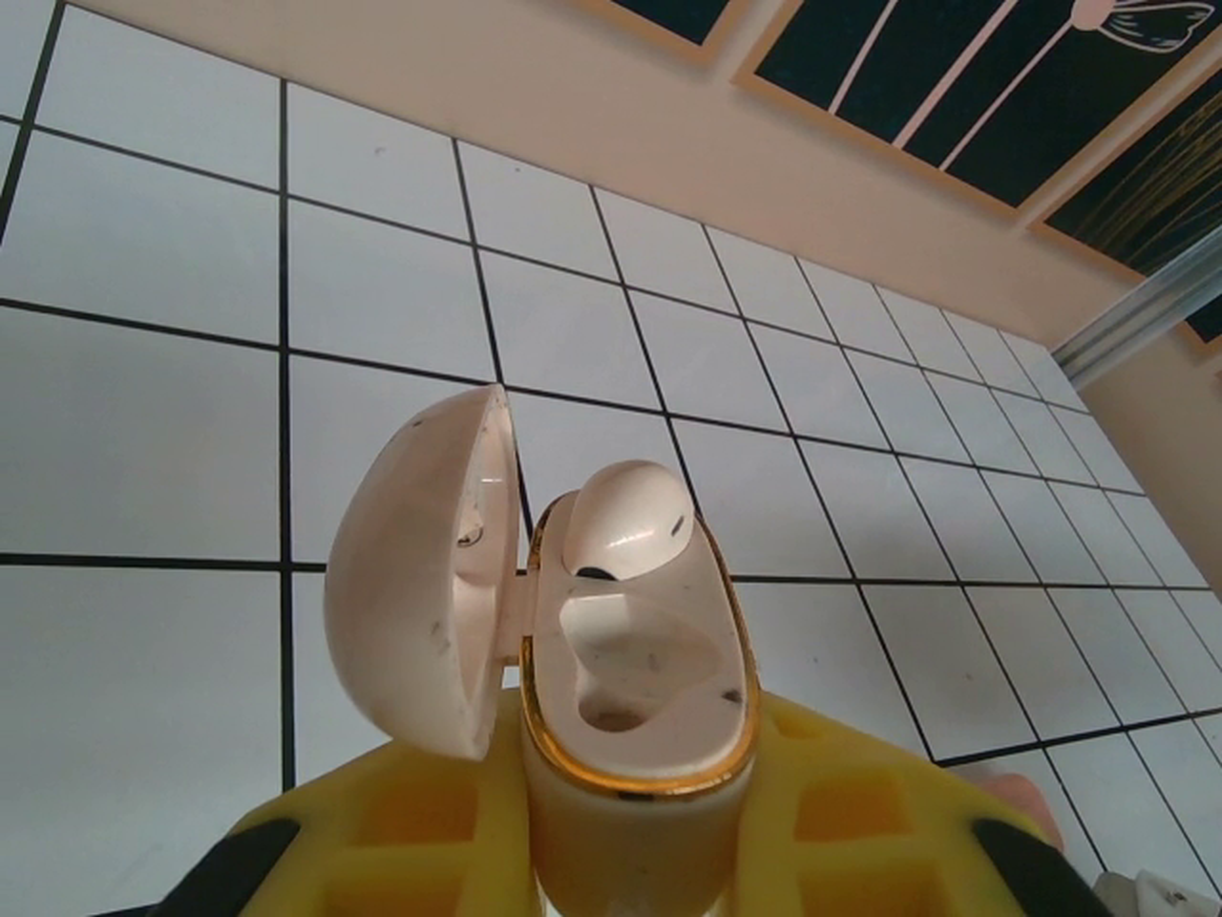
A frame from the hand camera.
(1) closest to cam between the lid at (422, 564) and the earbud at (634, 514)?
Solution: The lid is closer to the camera.
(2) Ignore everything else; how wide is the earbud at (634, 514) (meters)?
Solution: I'd say 0.015m.
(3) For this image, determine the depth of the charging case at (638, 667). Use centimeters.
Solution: I'd say 7.6cm.
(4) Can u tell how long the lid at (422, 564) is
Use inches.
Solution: About 1.4in, I think.
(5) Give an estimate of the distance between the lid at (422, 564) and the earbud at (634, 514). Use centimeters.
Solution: 3.0cm
